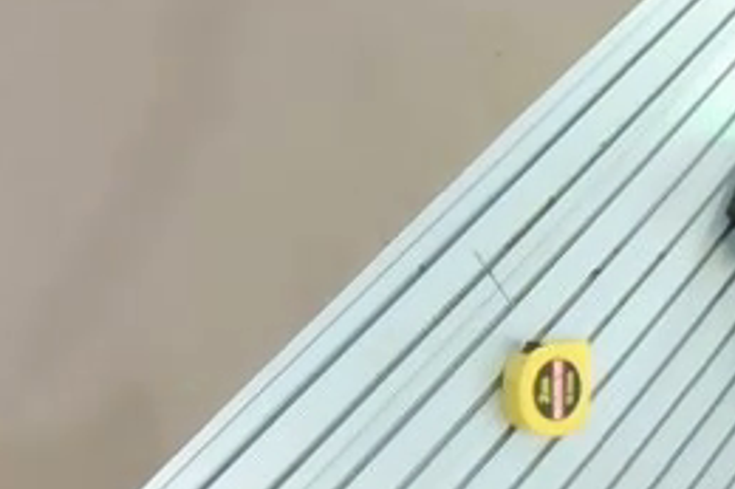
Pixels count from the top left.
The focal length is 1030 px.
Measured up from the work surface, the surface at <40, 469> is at 0.0 cm.
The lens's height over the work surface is 38.5 cm.
